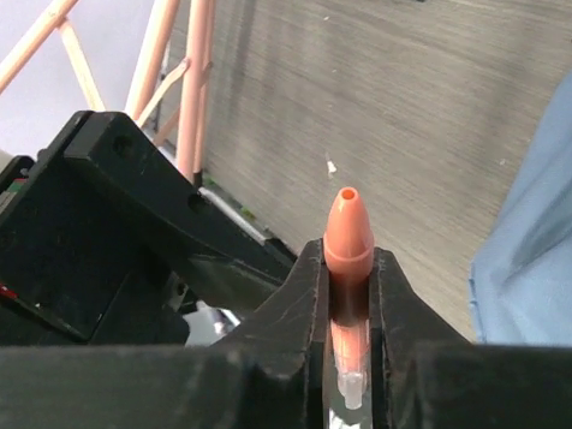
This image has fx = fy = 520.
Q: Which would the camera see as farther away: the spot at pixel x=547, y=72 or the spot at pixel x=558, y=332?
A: The spot at pixel x=547, y=72
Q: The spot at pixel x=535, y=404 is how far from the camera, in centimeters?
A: 3 cm
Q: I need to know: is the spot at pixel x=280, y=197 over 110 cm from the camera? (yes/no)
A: No
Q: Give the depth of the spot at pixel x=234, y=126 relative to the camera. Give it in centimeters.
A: 57 cm
